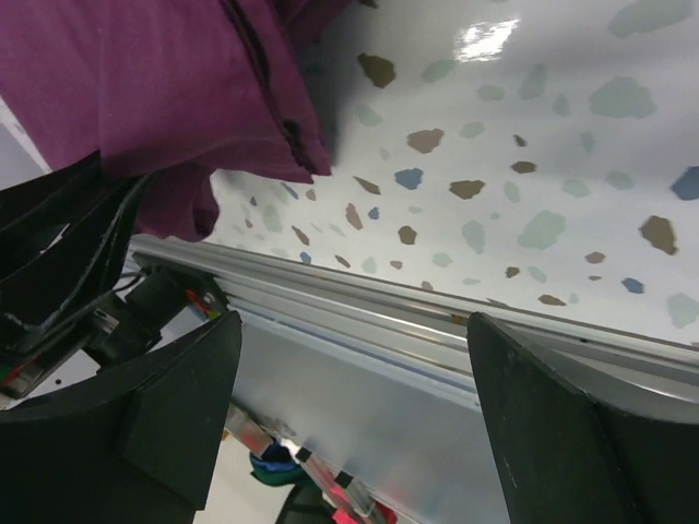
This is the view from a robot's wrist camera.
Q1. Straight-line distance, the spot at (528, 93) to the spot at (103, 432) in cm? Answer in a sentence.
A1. It comes to 17.0 cm.

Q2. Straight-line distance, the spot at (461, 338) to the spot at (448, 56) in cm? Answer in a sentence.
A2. It comes to 18.8 cm.

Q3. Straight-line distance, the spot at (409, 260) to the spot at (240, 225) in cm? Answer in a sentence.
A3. It comes to 17.3 cm.

